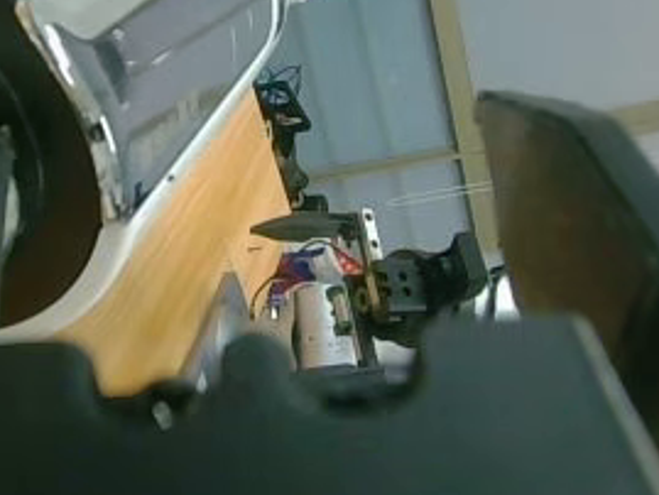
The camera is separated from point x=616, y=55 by 93 in.
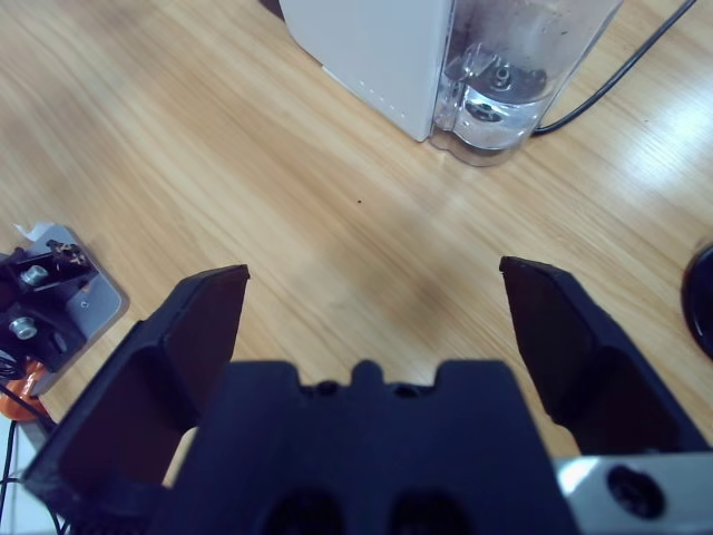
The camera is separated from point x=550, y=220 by 11 in.
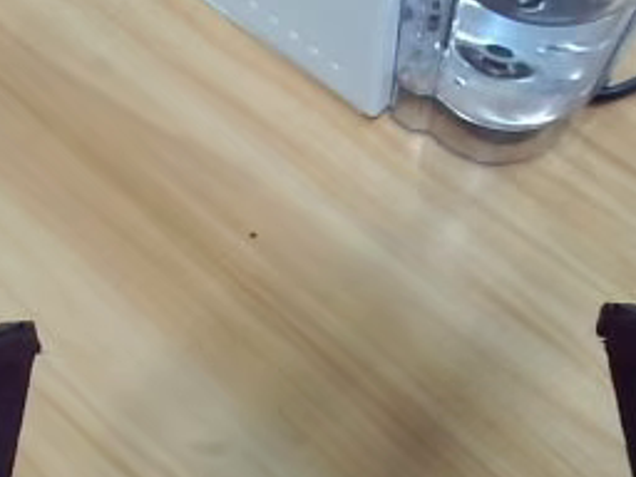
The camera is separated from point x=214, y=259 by 12 in.
